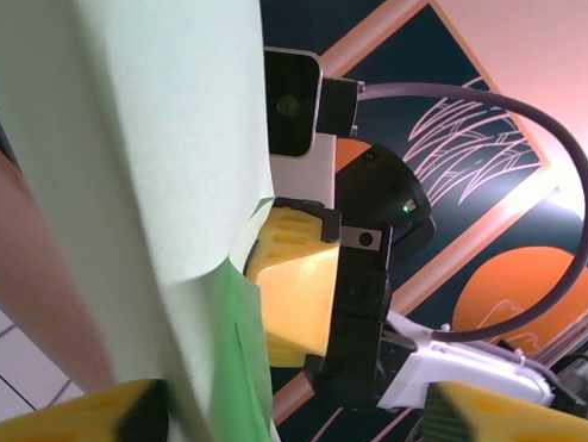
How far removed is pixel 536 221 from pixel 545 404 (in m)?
0.429

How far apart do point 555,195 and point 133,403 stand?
809 mm

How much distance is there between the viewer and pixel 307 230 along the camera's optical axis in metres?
0.152

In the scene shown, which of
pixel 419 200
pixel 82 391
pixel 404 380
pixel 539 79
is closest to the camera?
pixel 419 200

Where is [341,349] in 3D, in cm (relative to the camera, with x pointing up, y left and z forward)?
(-5.3, -1.9, 19.2)

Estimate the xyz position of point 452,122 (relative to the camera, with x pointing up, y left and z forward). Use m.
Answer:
(0.150, -0.241, 0.719)

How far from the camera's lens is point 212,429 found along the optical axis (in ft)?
0.298

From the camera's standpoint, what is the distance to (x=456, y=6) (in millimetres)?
704

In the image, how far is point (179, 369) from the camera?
89mm

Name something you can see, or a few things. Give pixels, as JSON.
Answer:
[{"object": "paper", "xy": [136, 120]}]

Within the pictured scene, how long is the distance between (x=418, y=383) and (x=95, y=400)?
0.293 metres

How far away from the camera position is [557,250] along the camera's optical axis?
76.3cm

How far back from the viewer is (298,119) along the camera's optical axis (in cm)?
19.3

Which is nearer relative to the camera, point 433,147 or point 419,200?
point 419,200

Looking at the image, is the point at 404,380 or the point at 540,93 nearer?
the point at 404,380

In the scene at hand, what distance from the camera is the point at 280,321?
0.126 m

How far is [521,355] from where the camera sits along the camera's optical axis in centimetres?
44.3

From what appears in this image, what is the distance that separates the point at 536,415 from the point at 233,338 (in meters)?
0.053
